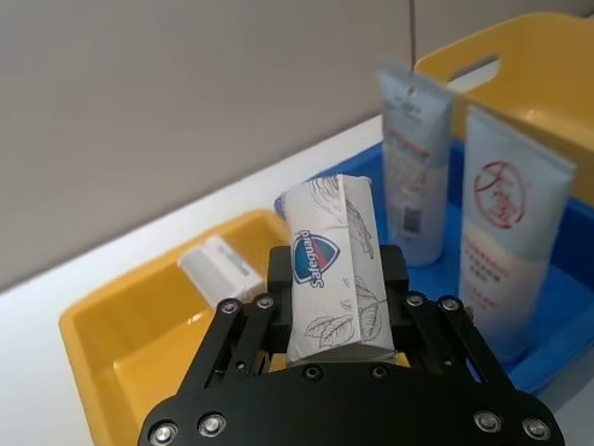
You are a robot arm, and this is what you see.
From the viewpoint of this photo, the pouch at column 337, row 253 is 5.9 in away.
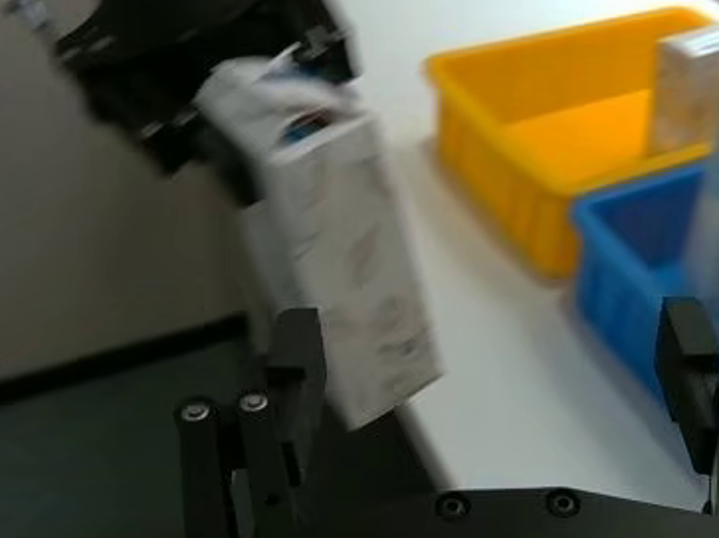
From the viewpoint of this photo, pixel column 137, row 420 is 51.0 in away.
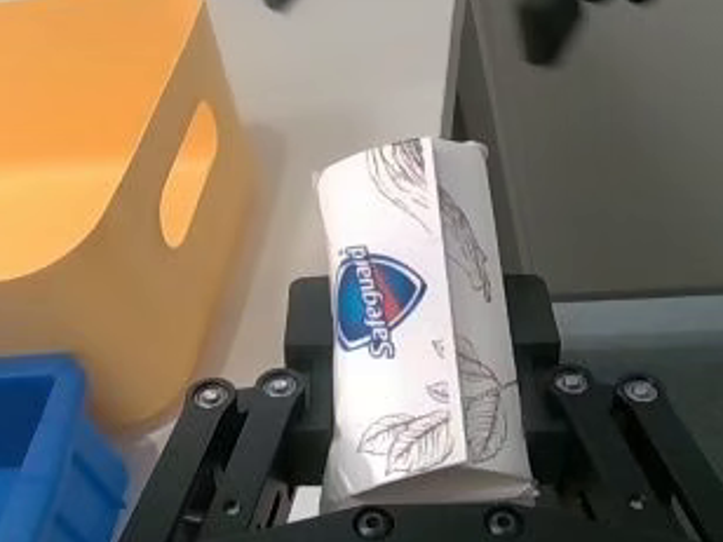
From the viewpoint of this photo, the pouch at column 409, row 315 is 5.9 in away.
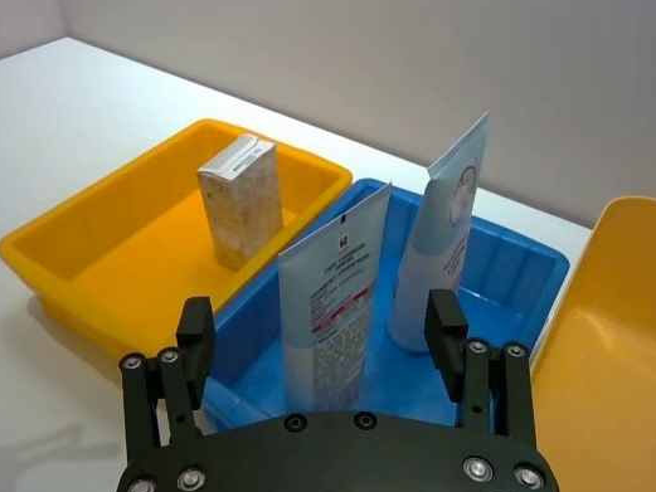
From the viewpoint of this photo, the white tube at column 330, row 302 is 9.5 in away.
